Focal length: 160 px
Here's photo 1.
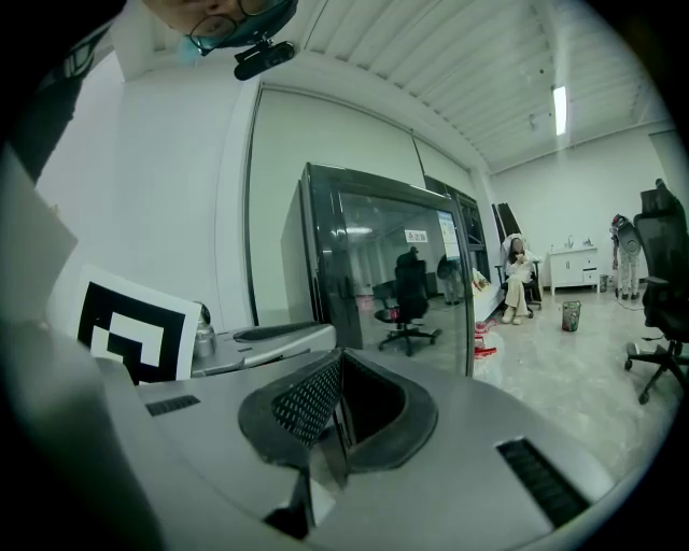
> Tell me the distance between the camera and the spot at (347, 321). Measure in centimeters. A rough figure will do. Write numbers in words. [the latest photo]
Twenty centimetres
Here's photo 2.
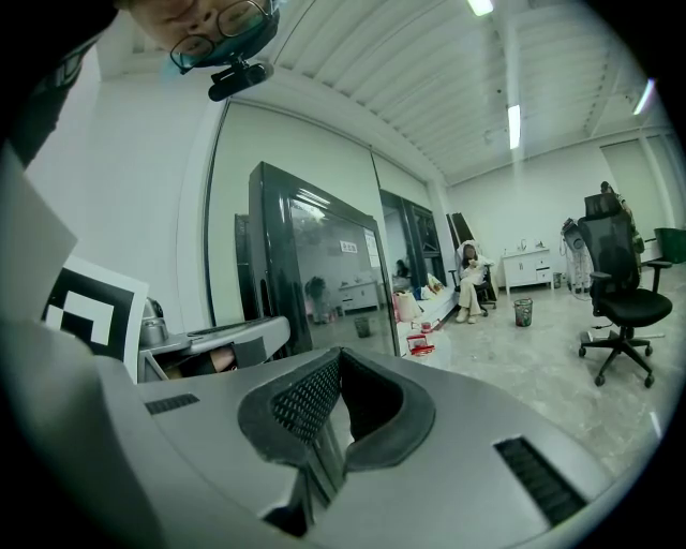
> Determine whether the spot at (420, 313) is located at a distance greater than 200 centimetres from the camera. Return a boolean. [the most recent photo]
False
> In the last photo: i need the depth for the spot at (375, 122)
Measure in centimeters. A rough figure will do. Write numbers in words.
One hundred seventy-three centimetres
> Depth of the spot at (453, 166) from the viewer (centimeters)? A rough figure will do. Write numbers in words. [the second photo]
Two hundred eighty-eight centimetres
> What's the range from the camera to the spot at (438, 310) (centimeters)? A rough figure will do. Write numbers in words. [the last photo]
One hundred ninety-seven centimetres
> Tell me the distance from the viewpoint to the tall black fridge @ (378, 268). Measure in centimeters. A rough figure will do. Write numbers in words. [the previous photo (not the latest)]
Twenty-three centimetres
